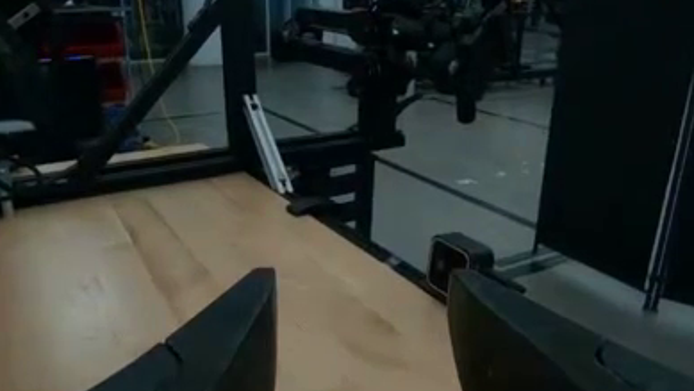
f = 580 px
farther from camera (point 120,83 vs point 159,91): point 120,83
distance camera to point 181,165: 0.791m
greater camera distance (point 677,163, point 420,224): point 420,224
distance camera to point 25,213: 0.664m
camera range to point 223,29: 0.750m
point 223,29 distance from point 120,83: 3.493m
